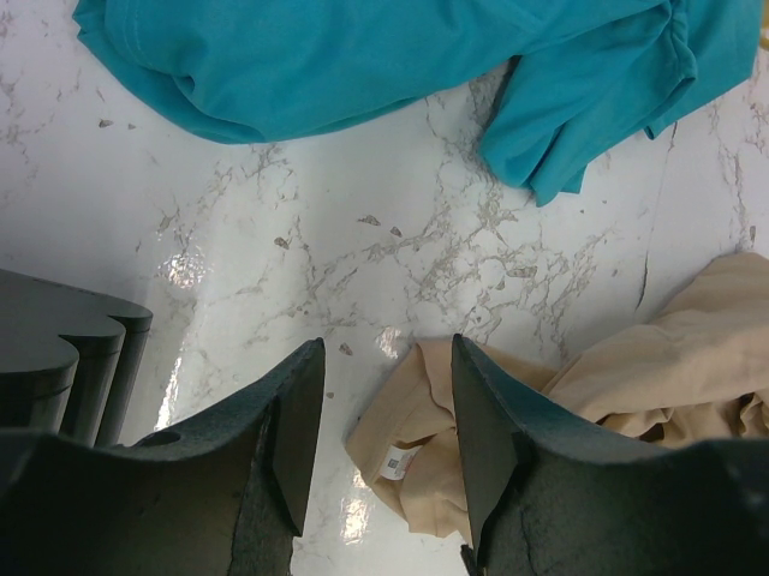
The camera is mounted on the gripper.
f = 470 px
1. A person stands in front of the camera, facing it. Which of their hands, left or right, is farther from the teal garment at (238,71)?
left
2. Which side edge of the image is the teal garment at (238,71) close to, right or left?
left
